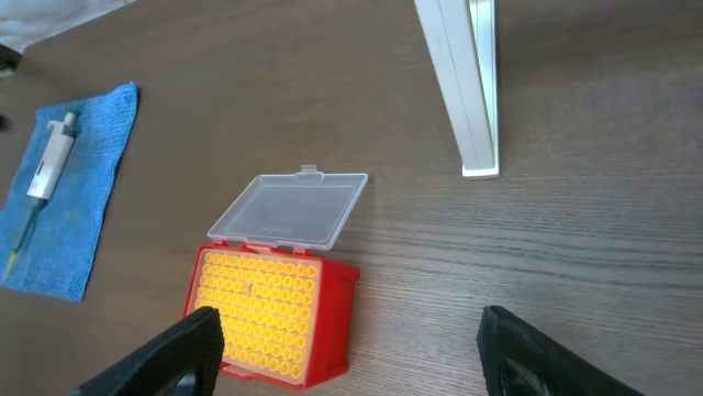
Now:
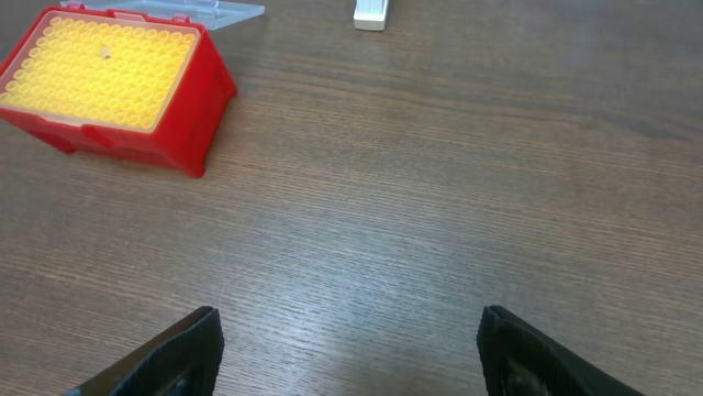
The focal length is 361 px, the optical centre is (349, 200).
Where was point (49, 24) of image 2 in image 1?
[205, 261]
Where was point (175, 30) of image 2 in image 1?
[298, 262]
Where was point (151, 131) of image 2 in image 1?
[300, 382]
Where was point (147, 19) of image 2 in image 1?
[274, 251]
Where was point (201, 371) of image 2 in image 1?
on the gripper
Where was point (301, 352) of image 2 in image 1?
out of view
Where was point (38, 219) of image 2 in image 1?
out of view
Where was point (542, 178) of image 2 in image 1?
out of view
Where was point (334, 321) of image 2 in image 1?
out of view
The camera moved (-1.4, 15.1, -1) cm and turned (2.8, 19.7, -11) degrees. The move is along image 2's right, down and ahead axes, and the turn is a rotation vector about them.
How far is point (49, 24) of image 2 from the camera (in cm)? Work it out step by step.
Same point in image 1: (205, 261)
Lens distortion: small
With the camera's turn undone = (205, 261) rotated by (-2.8, -19.7, 11) degrees = (14, 247)
Parallax in y = 247 - 24 = 223 px
Pixels from centre = 247 - 200 = 47 px
Depth = (focal length * move down - pixels from centre * move ahead) / parallax = (361 * 15.1 - 47 * (-1)) / 223 = (5451.1 - (-47)) / 223 = 5498.1 / 223 = 24.7 cm
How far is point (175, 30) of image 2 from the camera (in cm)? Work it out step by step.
Same point in image 1: (298, 262)
Lens distortion: small
With the camera's turn undone = (298, 262) rotated by (-2.8, -19.7, 11) degrees = (144, 264)
Parallax in y = 264 - 30 = 234 px
Pixels from centre = 264 - 200 = 64 px
Depth = (focal length * move down - pixels from centre * move ahead) / parallax = (361 * 15.1 - 64 * (-1)) / 234 = (5451.1 - (-64)) / 234 = 5515.1 / 234 = 23.6 cm
